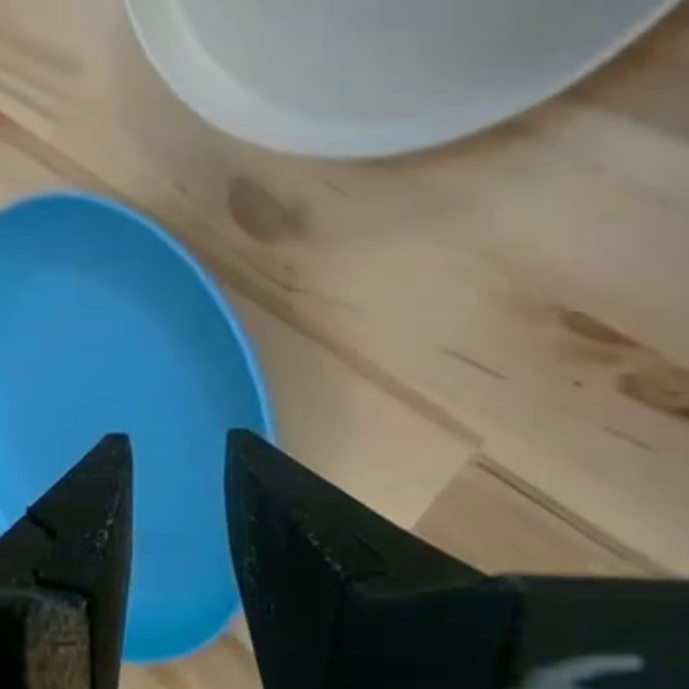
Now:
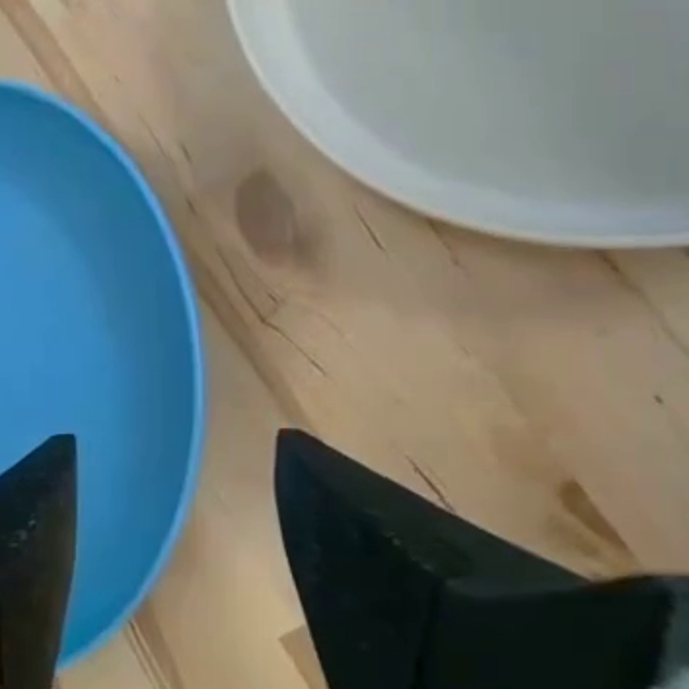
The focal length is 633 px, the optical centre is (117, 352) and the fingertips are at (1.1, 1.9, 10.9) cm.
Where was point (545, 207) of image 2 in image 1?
[447, 112]
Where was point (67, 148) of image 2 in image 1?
[91, 223]
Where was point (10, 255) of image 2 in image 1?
[83, 322]
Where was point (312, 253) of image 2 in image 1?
[301, 222]
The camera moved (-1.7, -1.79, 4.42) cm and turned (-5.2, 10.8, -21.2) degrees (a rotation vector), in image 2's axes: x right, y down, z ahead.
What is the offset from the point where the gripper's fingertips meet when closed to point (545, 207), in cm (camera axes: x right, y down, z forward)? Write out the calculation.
In image 1: (447, 112)
Lens distortion: small
Corrected for the turn = (447, 112) rotated by (5.2, -10.8, 21.2) degrees = (385, 178)
Disparity in x = 385 - 545 = -160 px
Pixels from centre = 385 - 117 = 268 px
Depth = (focal length × move right - pixels from centre × move ahead) / disparity = (633 × (-1.7) - 268 × 4.42) / (-160) = (-1076.1 - 1184.56) / (-160) = -2260.66 / (-160) = 14.1 cm
Right of the camera ≈ 9.7 cm
Down from the camera ≈ -3.3 cm
From the fingertips = (right, down, depth) - fingertips = (9.7, -3.3, 14.1) - (1.1, 1.9, 10.9) = (8.6, -5.2, 3.2) cm
If I closed now, would that point be between the fingertips? no
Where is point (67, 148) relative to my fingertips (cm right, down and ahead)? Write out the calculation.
In image 1: (91, 223)
Lens distortion: small
Corrected for the turn = (91, 223) rotated by (5.2, -10.8, 21.2) degrees = (32, 137)
Disparity in x = 32 - 67 = -35 px
Pixels from centre = 32 - 117 = -85 px
Depth = (focal length × move right - pixels from centre × move ahead) / disparity = (633 × (-1.7) - (-85) × 4.42) / (-35) = (-1076.1 - (-375.7)) / (-35) = -700.4 / (-35) = 20.0 cm
Right of the camera = (x - centre x) × depth / focal length = (67 - 117) × 20.0 / 633 = -1.6 cm
Down from the camera = (y - centre y) × depth / focal length = (148 - 352) × 20.0 / 633 = -6.4 cm
From the fingertips = (right, down, depth) - fingertips = (-1.6, -6.4, 20.0) - (1.1, 1.9, 10.9) = (-2.7, -8.3, 9.1) cm
If I closed now, would that point be between the fingertips? no
